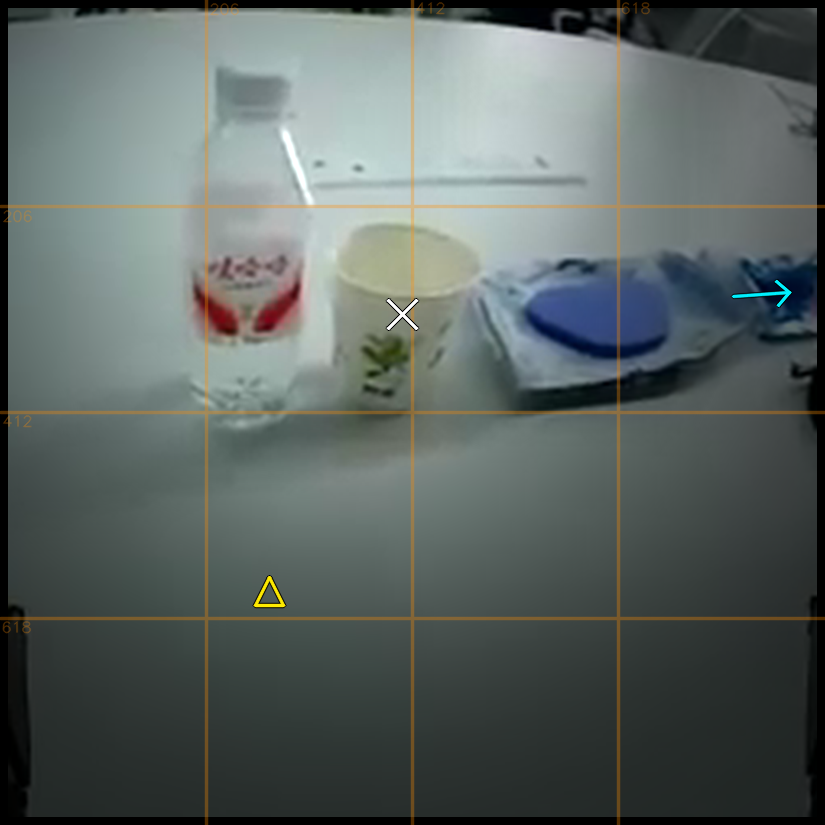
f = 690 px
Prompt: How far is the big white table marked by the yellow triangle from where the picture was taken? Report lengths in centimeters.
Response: About 26.4 cm.

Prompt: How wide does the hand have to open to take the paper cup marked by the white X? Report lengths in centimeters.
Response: Approximately 6.1 cm.

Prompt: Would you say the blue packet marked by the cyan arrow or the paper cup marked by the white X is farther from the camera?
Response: The blue packet is the farther one.

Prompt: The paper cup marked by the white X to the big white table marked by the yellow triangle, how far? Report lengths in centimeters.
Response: 13.8 cm or so.

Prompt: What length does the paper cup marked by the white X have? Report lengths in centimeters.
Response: It's 9.6 cm long.

